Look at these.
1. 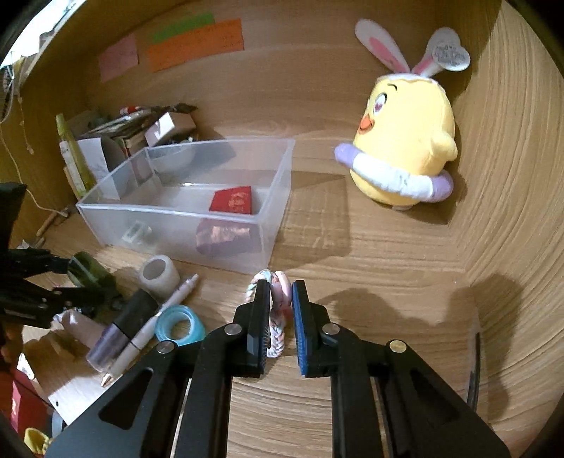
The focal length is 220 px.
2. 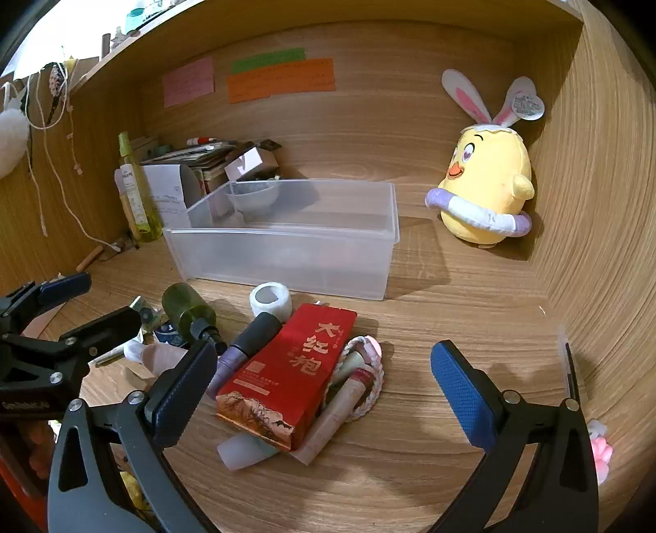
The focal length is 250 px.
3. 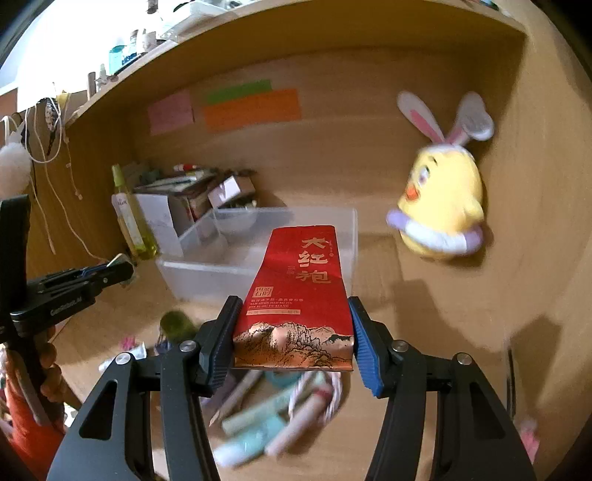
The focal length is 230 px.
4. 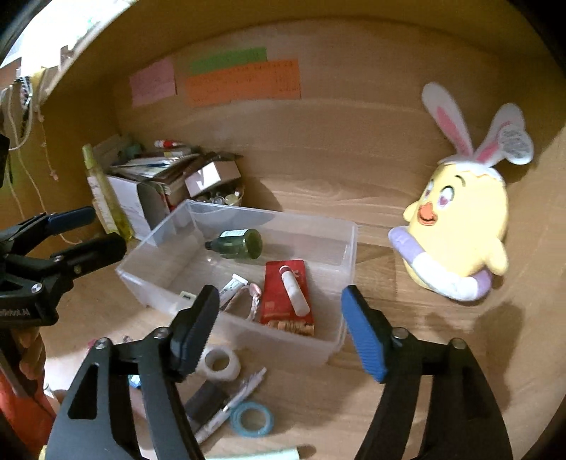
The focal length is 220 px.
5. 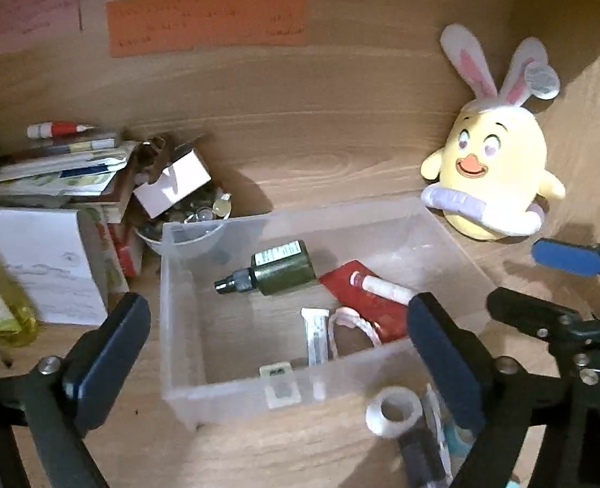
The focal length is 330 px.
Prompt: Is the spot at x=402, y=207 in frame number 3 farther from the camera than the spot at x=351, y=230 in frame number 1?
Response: Yes

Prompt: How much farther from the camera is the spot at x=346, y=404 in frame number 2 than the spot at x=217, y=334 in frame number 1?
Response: 3.2 in

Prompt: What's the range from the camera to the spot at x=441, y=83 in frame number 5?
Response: 14.7 in

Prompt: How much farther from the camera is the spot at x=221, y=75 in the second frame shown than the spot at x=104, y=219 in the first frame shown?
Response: 6.0 in

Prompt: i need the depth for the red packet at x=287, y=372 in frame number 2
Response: 5.9 in

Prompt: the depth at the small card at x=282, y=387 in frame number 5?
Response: 7.6 in

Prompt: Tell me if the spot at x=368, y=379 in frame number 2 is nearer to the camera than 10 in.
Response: Yes

